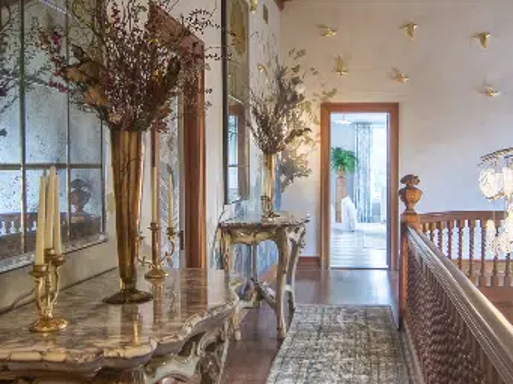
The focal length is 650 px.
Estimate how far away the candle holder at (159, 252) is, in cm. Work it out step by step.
Endpoints: (156, 223), (151, 279)
True size ~ 22.0 cm
Apparent size = sqrt((156 - 151)**2 + (279 - 223)**2) = 56 px
Distance from the camera = focal length * true size / apparent size = 650 * 22.0 / 56 = 255.4 cm
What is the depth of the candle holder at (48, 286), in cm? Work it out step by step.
Endpoints: (51, 249), (47, 333)
True size ~ 23.1 cm
Apparent size = sqrt((51 - 47)**2 + (333 - 249)**2) = 84 px
Distance from the camera = focal length * true size / apparent size = 650 * 23.1 / 84 = 178.8 cm
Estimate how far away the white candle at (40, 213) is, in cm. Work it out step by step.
Endpoints: (42, 174), (40, 264)
True size ~ 24.0 cm
Apparent size = sqrt((42 - 40)**2 + (264 - 174)**2) = 90 px
Distance from the camera = focal length * true size / apparent size = 650 * 24.0 / 90 = 173.3 cm
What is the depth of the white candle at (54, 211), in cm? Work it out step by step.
Endpoints: (51, 167), (55, 255)
True size ~ 24.5 cm
Apparent size = sqrt((55 - 51)**2 + (255 - 167)**2) = 88 px
Distance from the camera = focal length * true size / apparent size = 650 * 24.5 / 88 = 181.0 cm
